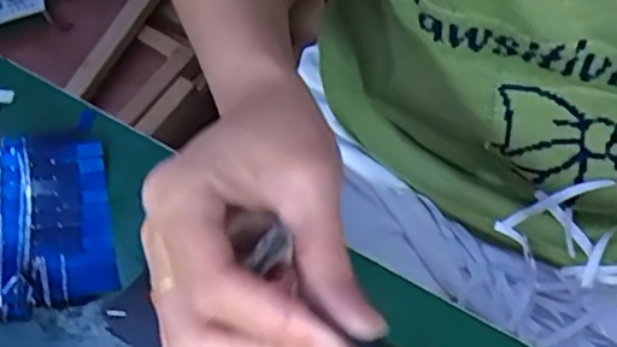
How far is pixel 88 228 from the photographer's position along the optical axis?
0.359 m

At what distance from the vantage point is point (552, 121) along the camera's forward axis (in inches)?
13.96

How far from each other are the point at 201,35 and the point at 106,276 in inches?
5.04

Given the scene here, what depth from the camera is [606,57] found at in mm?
305

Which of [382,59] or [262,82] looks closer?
[262,82]

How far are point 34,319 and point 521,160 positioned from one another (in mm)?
257

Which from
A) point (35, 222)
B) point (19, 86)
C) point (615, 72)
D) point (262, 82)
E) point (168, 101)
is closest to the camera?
point (262, 82)

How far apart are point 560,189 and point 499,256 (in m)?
0.081

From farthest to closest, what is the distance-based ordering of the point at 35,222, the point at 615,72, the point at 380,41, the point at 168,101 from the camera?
the point at 168,101 → the point at 380,41 → the point at 35,222 → the point at 615,72

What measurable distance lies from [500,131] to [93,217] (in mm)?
214

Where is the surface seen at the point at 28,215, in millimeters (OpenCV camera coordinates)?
(-145, 21, 355)

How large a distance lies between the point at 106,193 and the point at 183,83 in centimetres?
31.4

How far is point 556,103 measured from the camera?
1.156 ft

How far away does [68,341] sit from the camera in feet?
1.099

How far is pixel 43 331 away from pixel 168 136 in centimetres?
34.6

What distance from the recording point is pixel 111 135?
383 millimetres

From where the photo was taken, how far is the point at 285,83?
262mm

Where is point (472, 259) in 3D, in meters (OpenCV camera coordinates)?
(0.101, 0.053, 0.432)

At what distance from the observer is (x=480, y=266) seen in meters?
0.429

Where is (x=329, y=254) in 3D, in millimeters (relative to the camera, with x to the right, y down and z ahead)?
(6, 25, 212)

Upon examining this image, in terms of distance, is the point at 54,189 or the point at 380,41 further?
the point at 380,41

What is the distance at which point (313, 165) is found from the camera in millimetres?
228
